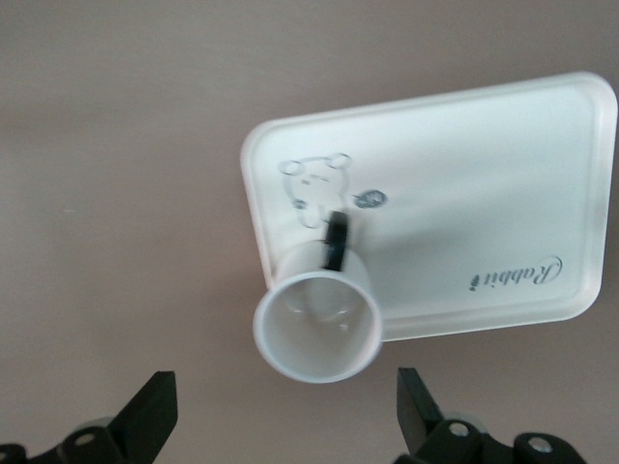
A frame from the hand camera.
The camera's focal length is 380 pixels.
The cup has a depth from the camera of 36.9 centimeters.
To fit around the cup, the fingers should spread 9.1 centimeters.
